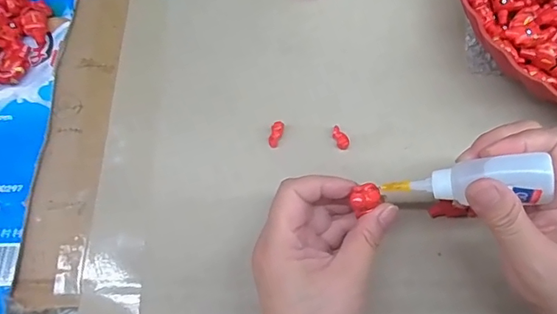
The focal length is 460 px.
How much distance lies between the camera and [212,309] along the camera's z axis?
12.27 inches

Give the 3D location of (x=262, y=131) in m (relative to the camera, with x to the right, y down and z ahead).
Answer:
(-0.011, -0.019, 0.346)

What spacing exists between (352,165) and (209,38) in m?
0.16

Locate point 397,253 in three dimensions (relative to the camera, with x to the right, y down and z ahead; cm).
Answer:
(8.2, 6.6, 31.3)

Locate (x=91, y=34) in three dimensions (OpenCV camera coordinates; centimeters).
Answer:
(-14.6, -9.8, 38.0)

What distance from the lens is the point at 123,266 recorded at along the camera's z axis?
0.32 m

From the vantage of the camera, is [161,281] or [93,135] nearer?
[161,281]

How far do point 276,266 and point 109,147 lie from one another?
0.546 feet

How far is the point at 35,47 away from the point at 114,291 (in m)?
0.19

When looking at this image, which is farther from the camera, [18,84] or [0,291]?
[18,84]

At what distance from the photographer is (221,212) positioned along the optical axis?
33.1cm

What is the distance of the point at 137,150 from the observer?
0.35 meters

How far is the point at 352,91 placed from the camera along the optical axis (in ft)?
1.14

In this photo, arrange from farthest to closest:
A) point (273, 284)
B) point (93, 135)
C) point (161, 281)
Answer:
point (93, 135) > point (161, 281) > point (273, 284)

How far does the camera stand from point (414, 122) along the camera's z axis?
337 mm

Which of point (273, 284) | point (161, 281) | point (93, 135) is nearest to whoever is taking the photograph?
point (273, 284)

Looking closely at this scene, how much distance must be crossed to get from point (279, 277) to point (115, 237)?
0.13 m

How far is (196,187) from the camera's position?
337 millimetres

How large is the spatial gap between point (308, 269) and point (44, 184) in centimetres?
20.2

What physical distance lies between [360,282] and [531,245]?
0.09 metres

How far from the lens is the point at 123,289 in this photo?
314mm

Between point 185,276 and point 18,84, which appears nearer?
point 185,276

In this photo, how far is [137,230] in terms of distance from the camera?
0.33m
